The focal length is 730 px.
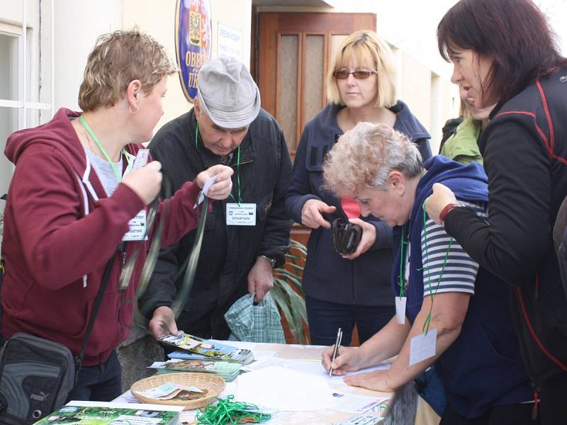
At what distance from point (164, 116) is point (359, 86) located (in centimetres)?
111

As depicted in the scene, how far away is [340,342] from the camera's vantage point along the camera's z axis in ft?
9.24

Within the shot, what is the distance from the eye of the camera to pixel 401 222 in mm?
2500

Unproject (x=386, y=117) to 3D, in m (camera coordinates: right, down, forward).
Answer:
(0.48, -0.44, 3.42)

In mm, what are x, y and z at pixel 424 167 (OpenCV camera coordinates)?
(482, -154, 2516)

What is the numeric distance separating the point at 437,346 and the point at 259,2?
15.4ft

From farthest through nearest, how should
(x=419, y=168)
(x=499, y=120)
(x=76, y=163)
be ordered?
(x=419, y=168) → (x=76, y=163) → (x=499, y=120)

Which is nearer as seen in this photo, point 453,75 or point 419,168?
point 453,75

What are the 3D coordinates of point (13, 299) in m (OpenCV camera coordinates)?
(-0.76, 0.25, 2.07)

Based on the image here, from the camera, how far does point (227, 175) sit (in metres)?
2.63

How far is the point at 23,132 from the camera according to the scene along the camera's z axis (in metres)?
2.06

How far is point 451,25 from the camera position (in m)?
1.89

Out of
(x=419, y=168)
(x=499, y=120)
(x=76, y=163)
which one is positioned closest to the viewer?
(x=499, y=120)

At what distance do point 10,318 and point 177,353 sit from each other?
0.71m

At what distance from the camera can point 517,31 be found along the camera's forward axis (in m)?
1.79

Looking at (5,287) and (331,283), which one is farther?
(331,283)

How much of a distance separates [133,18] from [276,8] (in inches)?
121

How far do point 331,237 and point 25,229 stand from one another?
5.34ft

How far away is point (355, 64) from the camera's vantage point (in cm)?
338

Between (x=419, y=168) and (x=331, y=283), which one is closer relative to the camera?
(x=419, y=168)

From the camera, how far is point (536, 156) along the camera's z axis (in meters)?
1.65

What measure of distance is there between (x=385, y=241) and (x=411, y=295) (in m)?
0.69

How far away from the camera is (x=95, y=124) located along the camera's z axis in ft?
7.16
